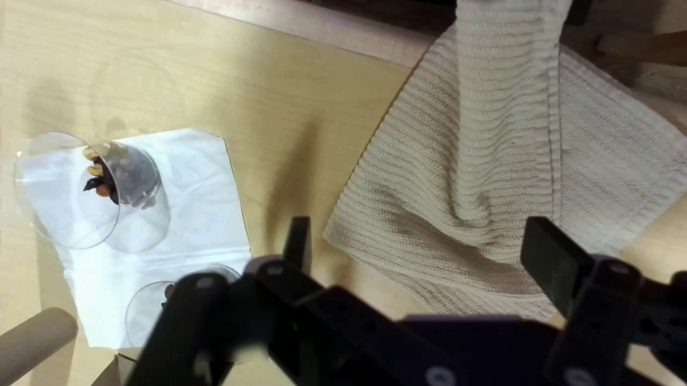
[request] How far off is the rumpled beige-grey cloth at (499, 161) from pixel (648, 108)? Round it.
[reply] 10 cm
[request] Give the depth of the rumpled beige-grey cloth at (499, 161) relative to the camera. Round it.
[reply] 27 cm
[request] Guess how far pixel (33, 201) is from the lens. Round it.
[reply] 35 cm
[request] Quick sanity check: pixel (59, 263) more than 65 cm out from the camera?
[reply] Nope
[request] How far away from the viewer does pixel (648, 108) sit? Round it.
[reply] 26 cm
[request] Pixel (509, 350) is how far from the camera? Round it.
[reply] 9 cm
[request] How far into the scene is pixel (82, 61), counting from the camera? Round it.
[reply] 34 cm
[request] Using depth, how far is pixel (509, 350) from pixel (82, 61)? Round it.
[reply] 40 cm
